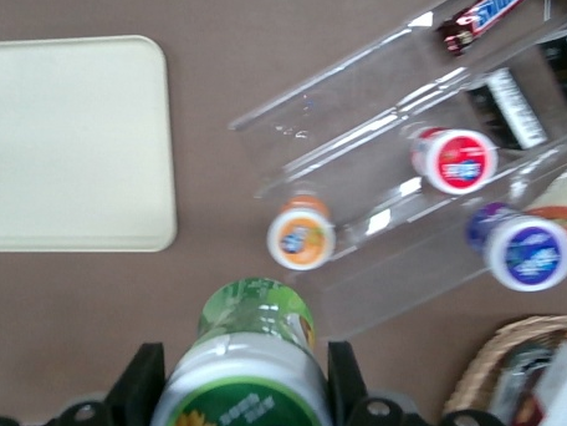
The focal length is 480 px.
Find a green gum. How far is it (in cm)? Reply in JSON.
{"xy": [244, 401], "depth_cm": 12.6}
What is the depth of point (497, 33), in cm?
53.7
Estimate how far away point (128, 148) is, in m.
0.602
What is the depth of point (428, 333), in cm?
60.5
